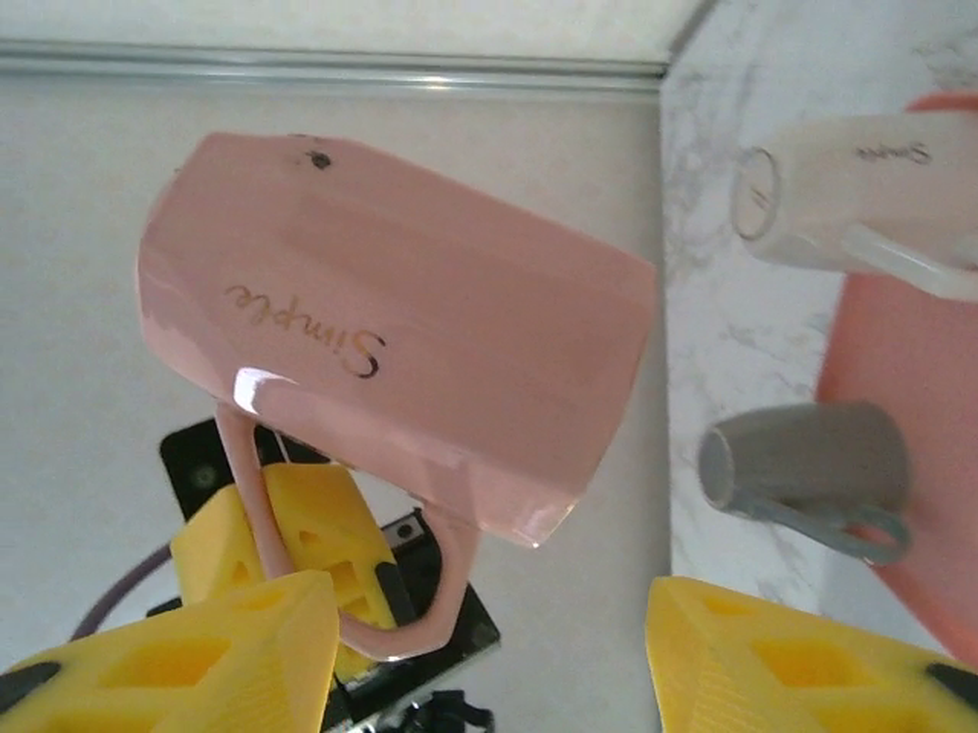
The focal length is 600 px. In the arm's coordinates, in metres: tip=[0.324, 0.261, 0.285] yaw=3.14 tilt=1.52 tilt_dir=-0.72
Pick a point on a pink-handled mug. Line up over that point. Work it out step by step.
Pink-handled mug: at (361, 306)
Where the gripper would land: right of the image
Gap right in the image ≈ -0.015 m
Gap up in the image ≈ 0.055 m
Image right, in the arm's axes = (cos(yaw), sin(yaw)) = (cos(3.14), sin(3.14)) = (-1.000, 0.002)
Image up, in the arm's axes = (-sin(yaw), cos(yaw)) = (-0.002, -1.000)
Move = gap right × image right + gap up × image up = -0.015 × (-1.000, 0.002) + 0.055 × (-0.002, -1.000) = (0.015, -0.055) m
Target = tip + move = (0.324, 0.261) + (0.015, -0.055) = (0.339, 0.206) m
Distance to move = √(0.015² + (-0.055)²) = 0.057 m
Lined up before the move (within 0.02 m)? 0.057 ≥ 0.02, so no
